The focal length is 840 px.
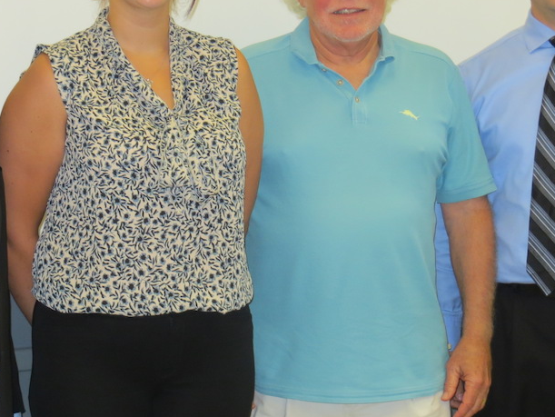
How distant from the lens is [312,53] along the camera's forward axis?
1985mm

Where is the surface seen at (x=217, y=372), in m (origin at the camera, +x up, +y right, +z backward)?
(-0.32, -0.12, -1.69)

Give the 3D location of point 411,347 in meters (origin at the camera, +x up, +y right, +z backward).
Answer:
(-0.31, 0.30, -1.96)

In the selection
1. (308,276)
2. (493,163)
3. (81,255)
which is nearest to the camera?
(81,255)

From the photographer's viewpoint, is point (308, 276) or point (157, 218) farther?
point (308, 276)

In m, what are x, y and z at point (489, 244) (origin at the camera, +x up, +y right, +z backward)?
(-0.09, 0.52, -2.16)

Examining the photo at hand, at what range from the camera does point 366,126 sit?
75.7 inches

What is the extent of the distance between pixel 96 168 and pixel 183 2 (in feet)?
3.00

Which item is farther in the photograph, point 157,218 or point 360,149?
point 360,149

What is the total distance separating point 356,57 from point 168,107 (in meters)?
0.55

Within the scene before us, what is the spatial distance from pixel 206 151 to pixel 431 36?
4.17 feet

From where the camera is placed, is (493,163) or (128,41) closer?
(128,41)

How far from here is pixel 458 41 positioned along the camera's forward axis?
270cm

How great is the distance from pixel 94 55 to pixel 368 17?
67 centimetres

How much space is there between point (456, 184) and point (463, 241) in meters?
0.15

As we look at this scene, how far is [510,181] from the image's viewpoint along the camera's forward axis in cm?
225

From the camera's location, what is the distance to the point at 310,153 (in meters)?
1.90

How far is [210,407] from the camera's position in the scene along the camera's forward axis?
5.55ft

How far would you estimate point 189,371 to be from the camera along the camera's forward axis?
1.66 metres

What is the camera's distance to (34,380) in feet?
5.52

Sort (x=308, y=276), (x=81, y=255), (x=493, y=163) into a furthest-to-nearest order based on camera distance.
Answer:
(x=493, y=163) > (x=308, y=276) > (x=81, y=255)

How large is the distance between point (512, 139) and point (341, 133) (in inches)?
22.9

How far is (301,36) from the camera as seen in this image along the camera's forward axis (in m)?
2.02
